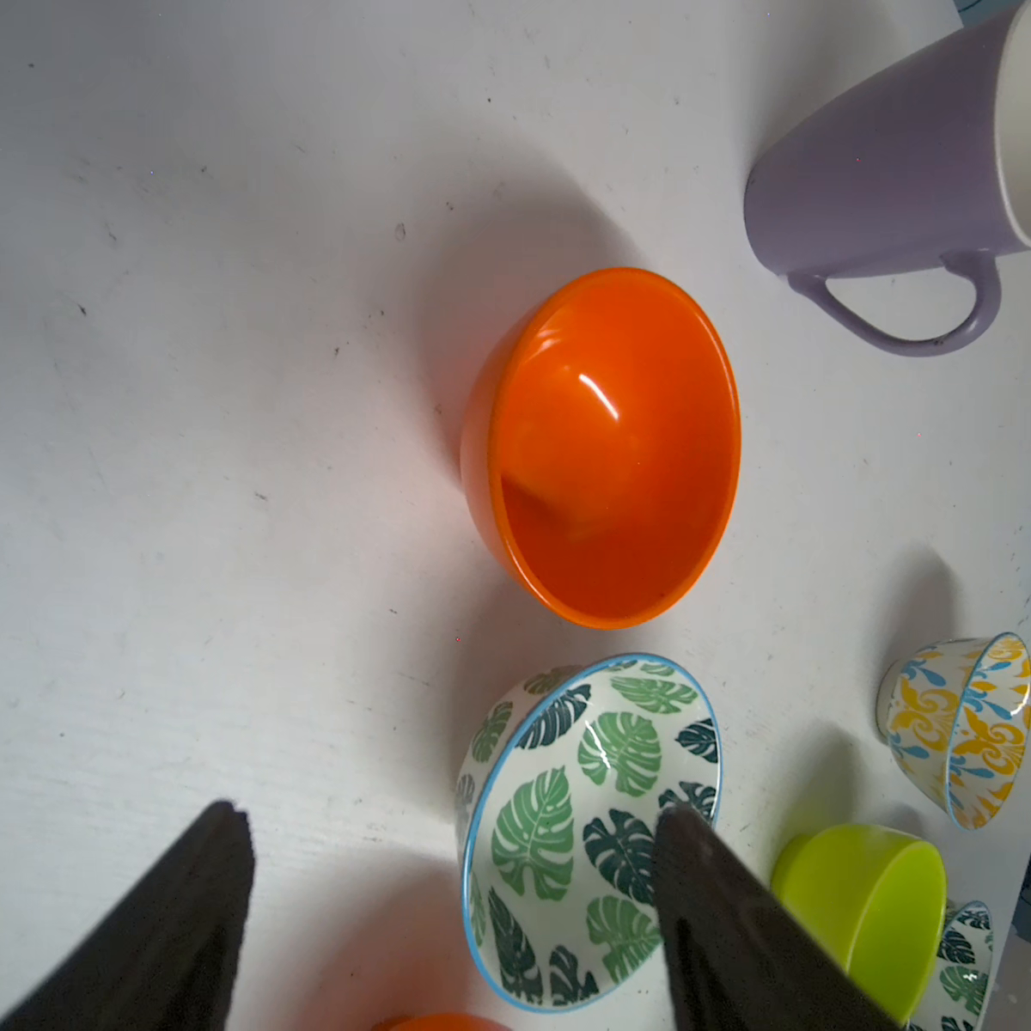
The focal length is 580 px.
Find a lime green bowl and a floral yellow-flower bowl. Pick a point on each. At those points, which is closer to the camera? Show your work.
Lime green bowl: at (859, 878), depth ≈ 30.8 cm
Floral yellow-flower bowl: at (957, 696), depth ≈ 34.3 cm
Depths: 30.8 < 34.3
Closer: lime green bowl
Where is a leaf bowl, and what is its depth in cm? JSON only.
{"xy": [596, 746], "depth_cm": 25.4}
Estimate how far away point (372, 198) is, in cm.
20.0
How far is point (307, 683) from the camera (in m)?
0.203
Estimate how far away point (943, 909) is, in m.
0.344
